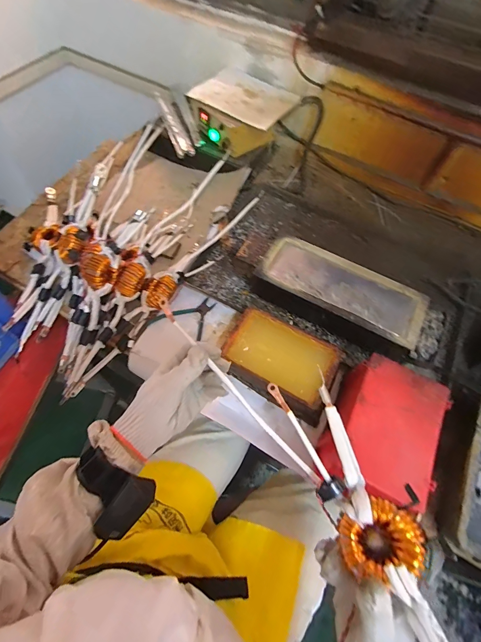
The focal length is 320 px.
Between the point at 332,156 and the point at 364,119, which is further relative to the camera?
the point at 332,156

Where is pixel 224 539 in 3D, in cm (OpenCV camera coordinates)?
(-2.6, 36.8, 54.1)

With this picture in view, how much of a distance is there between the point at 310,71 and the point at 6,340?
1.01 m

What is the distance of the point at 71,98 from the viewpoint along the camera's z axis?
4.232ft

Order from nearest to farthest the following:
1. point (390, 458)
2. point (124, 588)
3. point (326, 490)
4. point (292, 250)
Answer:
point (124, 588) < point (326, 490) < point (390, 458) < point (292, 250)

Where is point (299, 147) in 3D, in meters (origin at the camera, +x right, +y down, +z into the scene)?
(0.186, -0.547, 1.015)

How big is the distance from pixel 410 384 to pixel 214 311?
404 mm

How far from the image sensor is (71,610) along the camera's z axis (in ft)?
0.70

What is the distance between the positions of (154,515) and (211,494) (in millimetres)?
118

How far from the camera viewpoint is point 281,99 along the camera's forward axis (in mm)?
901

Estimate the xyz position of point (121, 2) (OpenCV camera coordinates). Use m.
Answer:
(-0.477, -1.274, 1.284)

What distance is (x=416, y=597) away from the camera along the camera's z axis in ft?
0.91

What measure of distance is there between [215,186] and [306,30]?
43.2 centimetres

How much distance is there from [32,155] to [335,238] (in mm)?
1351

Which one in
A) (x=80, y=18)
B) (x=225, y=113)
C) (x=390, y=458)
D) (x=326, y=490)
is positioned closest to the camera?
(x=326, y=490)

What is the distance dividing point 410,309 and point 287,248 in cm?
28.6

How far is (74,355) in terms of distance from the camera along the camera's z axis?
2.184ft

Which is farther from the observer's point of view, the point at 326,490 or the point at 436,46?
the point at 436,46

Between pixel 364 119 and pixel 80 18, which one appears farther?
pixel 80 18

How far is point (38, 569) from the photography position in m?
0.31

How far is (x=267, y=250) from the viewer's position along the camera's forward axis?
0.70 meters

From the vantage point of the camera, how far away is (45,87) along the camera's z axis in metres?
1.20

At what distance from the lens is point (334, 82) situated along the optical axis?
0.83 metres
